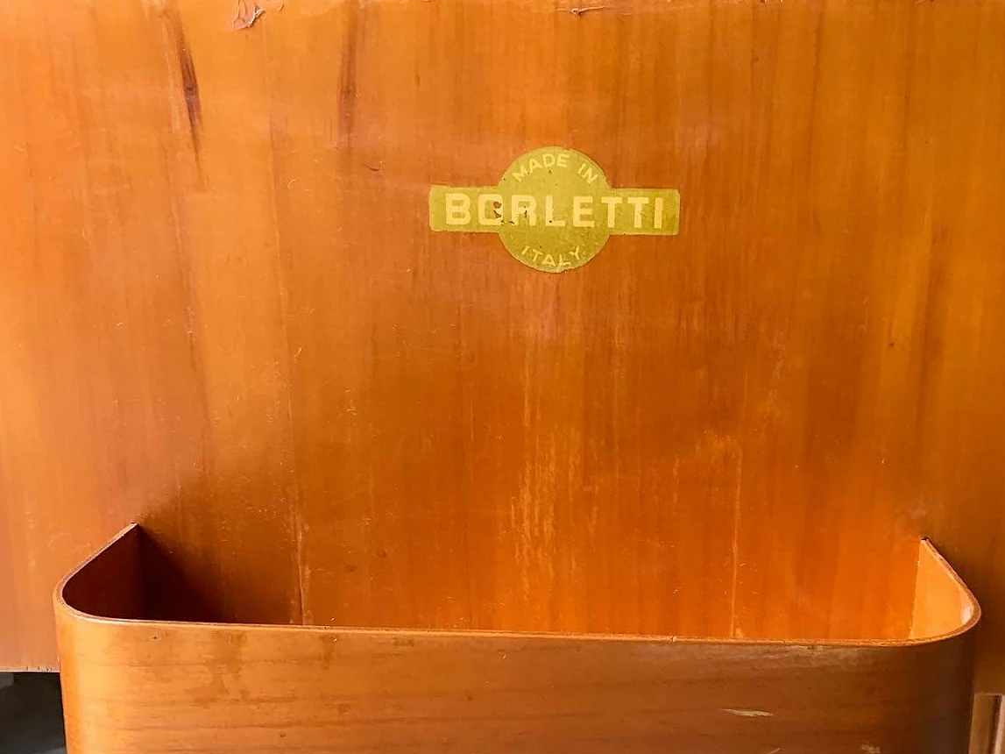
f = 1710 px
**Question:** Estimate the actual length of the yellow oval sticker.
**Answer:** Roughly 4 inches at its longest.

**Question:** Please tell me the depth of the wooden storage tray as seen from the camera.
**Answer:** I'd estimate 30 inches.

